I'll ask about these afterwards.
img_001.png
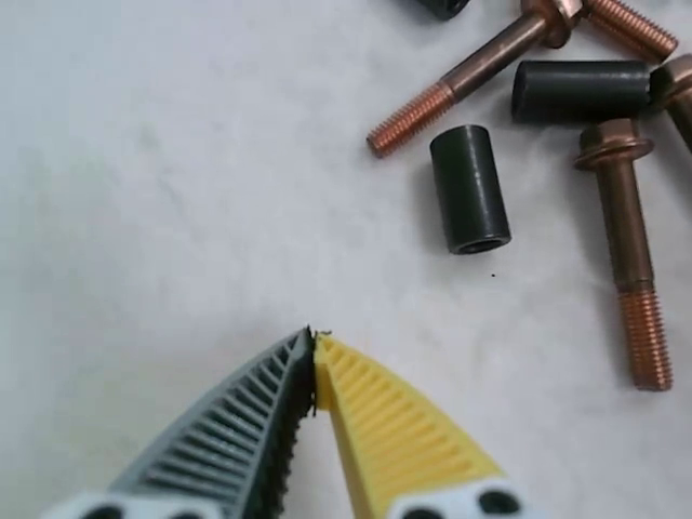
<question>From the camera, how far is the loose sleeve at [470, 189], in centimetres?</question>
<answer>14.0</answer>
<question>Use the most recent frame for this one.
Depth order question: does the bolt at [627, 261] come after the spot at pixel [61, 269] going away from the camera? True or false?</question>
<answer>false</answer>
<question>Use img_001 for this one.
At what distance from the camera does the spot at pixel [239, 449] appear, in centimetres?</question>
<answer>9.0</answer>
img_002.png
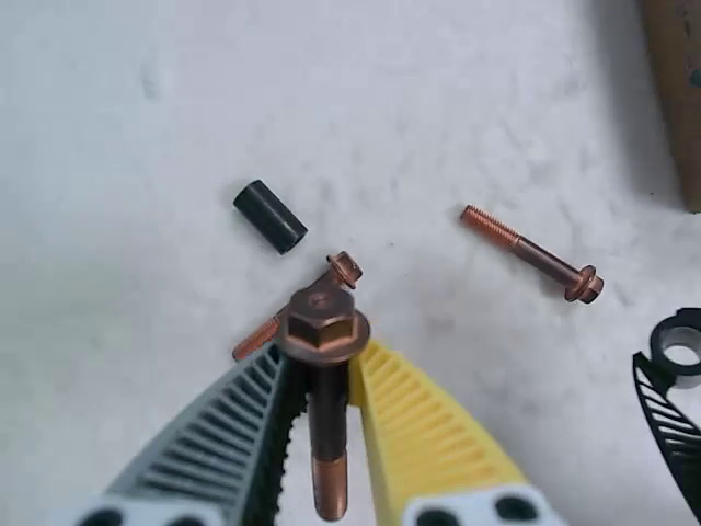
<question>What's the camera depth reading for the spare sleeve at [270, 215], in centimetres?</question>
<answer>23.7</answer>
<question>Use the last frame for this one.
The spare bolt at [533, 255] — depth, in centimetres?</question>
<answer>24.0</answer>
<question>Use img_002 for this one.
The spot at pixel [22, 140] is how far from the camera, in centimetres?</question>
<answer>25.7</answer>
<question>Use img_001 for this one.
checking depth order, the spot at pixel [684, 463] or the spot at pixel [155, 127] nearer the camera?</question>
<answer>spot at pixel [684, 463]</answer>
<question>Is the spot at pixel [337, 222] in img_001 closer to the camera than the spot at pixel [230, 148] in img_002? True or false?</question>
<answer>true</answer>
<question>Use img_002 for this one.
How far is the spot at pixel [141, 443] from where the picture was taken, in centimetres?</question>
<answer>24.5</answer>
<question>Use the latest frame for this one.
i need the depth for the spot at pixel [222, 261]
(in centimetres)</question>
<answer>25.2</answer>
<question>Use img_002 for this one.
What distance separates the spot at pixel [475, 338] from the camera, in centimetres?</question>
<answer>24.8</answer>
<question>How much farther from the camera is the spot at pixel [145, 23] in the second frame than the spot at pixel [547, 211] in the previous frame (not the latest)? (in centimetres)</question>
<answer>11.0</answer>
